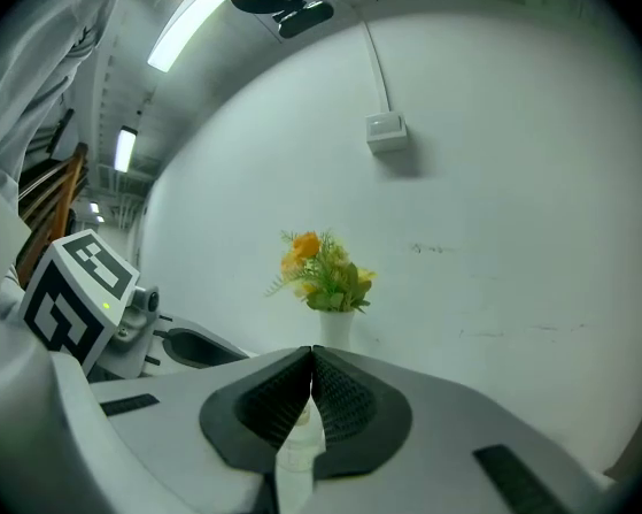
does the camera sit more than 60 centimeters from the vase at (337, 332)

Nope.

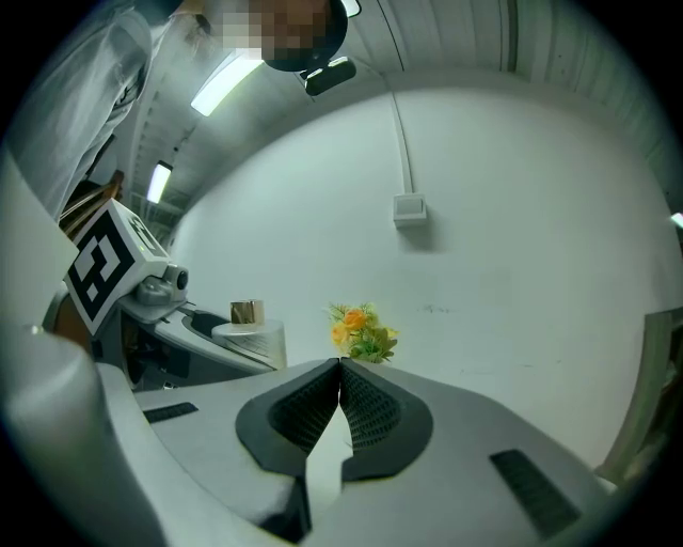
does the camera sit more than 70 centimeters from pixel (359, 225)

Nope.

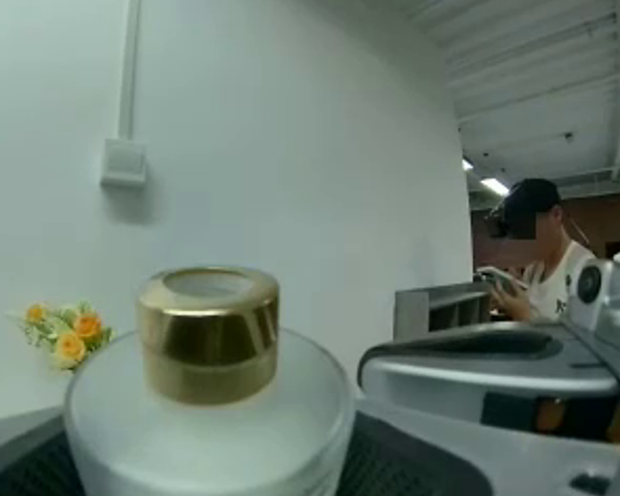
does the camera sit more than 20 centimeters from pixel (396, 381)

Nope.

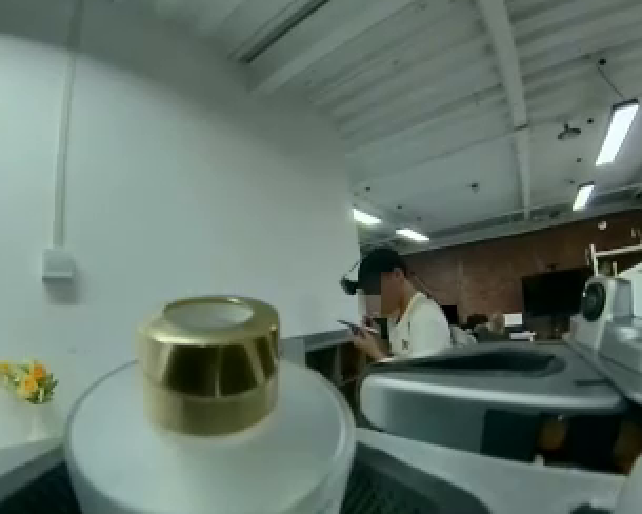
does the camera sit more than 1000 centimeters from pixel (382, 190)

Nope.

